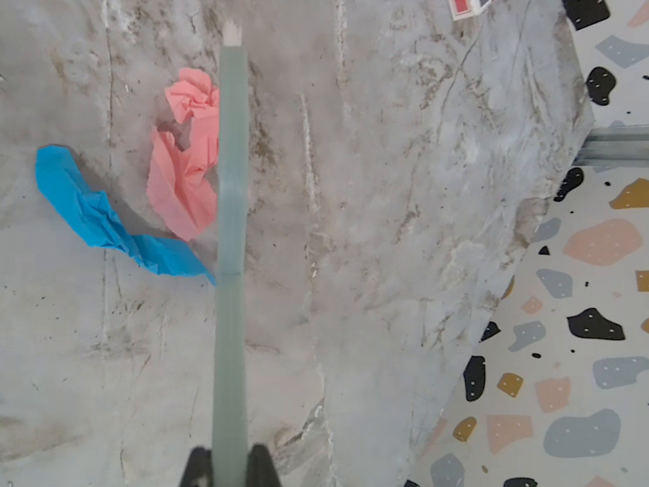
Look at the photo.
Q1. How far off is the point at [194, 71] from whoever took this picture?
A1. 8.1 in.

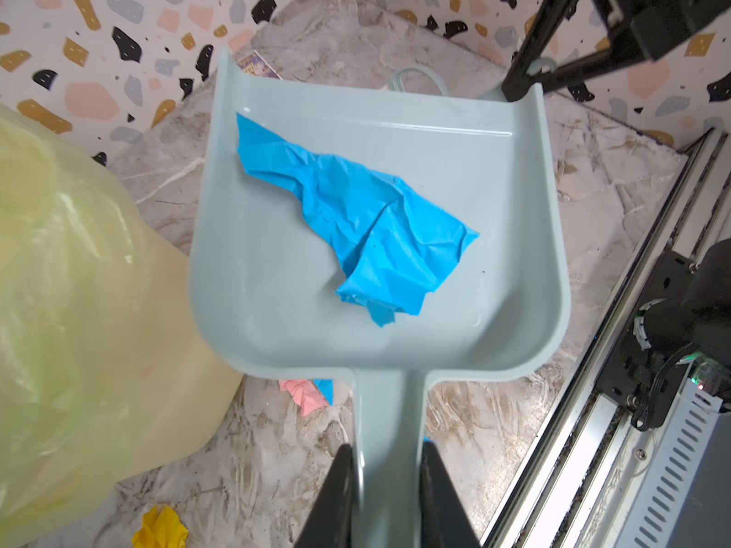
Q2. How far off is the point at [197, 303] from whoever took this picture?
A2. 3.6 in.

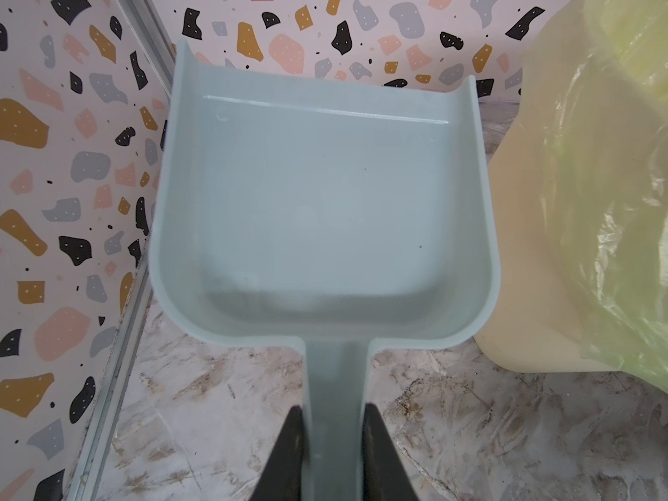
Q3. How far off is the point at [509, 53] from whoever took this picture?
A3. 18.6 in.

